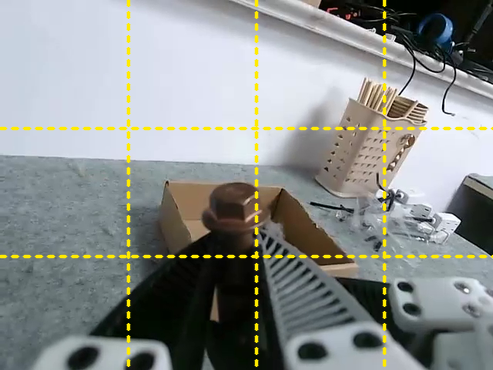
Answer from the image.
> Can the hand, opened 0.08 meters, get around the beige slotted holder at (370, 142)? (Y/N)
N
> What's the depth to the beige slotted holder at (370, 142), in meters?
approx. 0.671 meters
